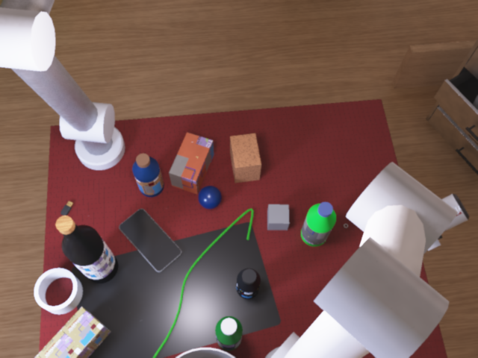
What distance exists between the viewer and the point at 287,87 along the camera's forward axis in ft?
7.705

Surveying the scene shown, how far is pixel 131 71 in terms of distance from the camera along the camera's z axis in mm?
2373

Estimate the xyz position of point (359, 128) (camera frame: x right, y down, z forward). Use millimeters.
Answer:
(317, -133, 1376)

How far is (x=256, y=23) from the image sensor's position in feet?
8.195

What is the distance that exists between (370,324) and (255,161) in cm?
71.3

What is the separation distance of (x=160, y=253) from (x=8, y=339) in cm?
101.0

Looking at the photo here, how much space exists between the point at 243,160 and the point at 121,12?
62.91 inches

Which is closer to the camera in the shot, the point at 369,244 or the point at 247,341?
the point at 369,244

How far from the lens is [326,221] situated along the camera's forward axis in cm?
111.8

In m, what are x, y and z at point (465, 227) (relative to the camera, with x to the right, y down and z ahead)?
(0.904, 0.192, 2.085)

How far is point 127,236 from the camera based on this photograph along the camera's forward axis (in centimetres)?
123.4

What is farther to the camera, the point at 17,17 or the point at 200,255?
the point at 200,255

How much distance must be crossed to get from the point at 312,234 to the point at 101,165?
54.0cm

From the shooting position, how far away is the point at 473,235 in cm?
207.1

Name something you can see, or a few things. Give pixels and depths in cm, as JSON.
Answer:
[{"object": "ball", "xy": [210, 197], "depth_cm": 122.9}]

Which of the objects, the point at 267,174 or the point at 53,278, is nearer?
the point at 53,278

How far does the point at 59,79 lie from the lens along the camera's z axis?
3.058 feet

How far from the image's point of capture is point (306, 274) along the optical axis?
1211 mm
